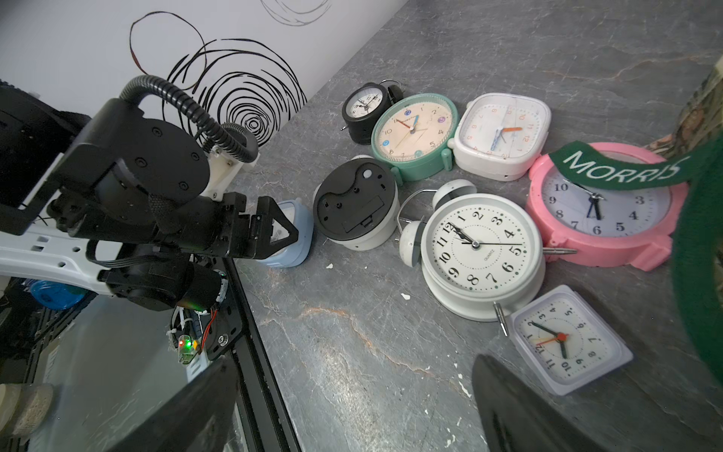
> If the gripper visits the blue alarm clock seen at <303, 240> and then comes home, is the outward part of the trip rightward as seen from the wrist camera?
no
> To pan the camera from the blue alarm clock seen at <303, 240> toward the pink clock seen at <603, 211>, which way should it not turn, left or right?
left
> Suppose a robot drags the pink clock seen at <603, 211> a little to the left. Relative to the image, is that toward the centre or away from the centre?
toward the centre
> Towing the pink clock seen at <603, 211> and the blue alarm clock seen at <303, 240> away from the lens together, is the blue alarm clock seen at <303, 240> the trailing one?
no
